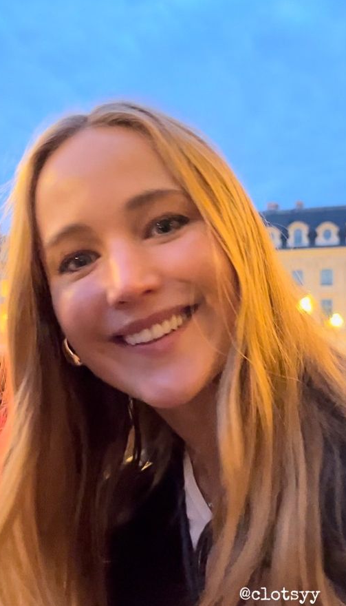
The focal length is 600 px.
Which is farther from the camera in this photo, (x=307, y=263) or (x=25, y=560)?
(x=307, y=263)

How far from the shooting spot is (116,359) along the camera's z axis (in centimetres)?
102

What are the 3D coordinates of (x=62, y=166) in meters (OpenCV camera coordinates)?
(-0.19, -0.23, 1.01)

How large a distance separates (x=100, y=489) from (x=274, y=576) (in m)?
0.43

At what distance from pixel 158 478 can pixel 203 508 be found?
5.1 inches

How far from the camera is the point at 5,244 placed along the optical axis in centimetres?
117

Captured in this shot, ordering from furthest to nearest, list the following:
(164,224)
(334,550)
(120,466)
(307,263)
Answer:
(307,263) > (120,466) > (164,224) > (334,550)

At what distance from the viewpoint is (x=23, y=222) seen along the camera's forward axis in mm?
1088

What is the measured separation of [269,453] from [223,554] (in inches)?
6.4

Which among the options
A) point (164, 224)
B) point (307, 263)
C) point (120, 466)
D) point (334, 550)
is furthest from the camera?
point (307, 263)

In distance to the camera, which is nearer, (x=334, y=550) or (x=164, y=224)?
(x=334, y=550)

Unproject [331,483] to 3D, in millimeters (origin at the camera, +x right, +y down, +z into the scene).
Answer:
(223, 253, 833)

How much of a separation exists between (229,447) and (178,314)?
223 mm

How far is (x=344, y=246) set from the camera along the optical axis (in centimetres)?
3477

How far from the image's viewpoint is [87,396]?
47.8 inches

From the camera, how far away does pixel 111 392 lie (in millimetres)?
1237

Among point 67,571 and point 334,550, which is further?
point 67,571

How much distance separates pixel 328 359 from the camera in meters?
0.96

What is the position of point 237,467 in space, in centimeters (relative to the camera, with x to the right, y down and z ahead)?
(10, 25, 89)

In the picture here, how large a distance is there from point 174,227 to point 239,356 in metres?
0.23

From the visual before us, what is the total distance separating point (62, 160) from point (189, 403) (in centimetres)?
47

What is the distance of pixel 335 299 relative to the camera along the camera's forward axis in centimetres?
2979

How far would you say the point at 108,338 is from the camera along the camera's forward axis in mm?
1010
